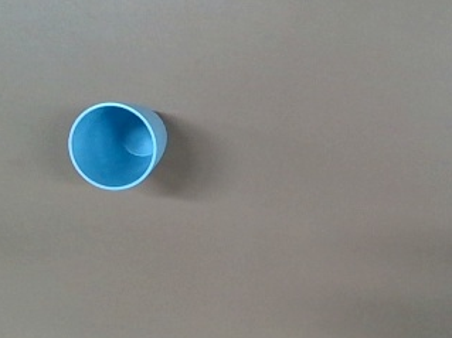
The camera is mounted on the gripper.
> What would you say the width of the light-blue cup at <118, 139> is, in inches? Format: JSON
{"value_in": 3.4}
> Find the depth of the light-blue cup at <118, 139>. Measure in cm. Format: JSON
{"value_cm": 58.5}
